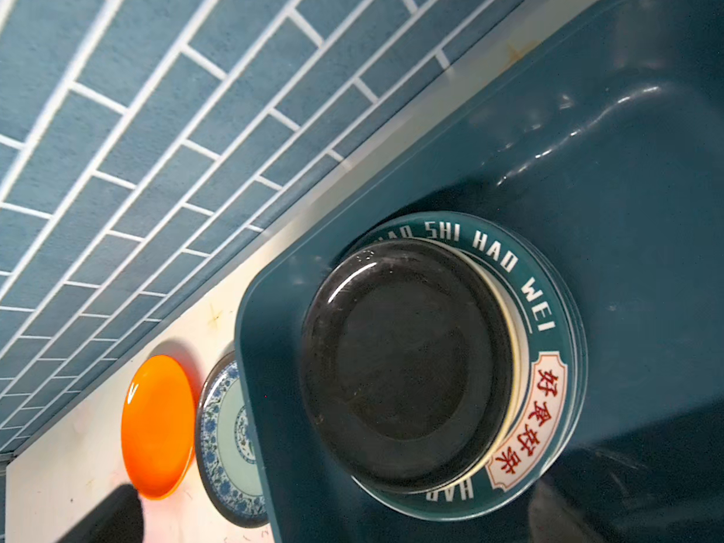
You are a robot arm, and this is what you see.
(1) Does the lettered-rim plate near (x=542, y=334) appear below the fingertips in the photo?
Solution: No.
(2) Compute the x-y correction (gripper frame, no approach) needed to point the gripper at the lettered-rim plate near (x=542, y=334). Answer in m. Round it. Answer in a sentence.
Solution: To center the lettered-rim plate near (x=542, y=334) on the tool axis, the gripper moves 0.12 meters to the right and 0.04 meters down.
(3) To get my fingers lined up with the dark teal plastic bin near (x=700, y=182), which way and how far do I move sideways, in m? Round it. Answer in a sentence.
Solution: Measured left/right from the fingertips, the dark teal plastic bin near (x=700, y=182) sits 0.21 meters to the right.
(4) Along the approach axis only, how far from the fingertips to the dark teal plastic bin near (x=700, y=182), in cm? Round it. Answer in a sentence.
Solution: The gripper's remaining advance to be level with the dark teal plastic bin near (x=700, y=182) is 16 centimeters.
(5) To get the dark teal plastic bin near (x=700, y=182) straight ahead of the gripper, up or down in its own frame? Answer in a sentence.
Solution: To aim directly at the dark teal plastic bin near (x=700, y=182), the end effector must shift, in its own frame, up.
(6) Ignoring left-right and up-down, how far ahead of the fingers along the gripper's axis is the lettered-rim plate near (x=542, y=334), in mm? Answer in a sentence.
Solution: In the pointing direction, the distance still to close between the jaws and the lettered-rim plate near (x=542, y=334) is 122 millimeters.
